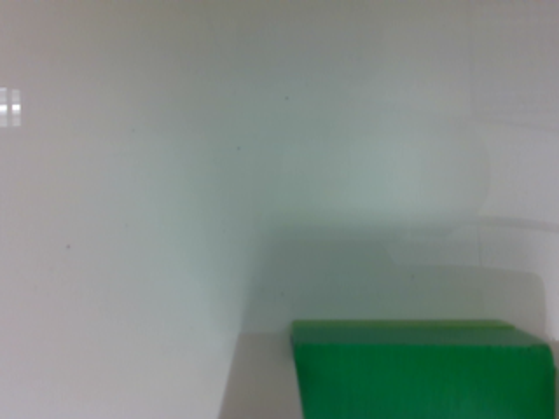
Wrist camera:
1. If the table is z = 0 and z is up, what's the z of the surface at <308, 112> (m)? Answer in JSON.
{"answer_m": 0.000}
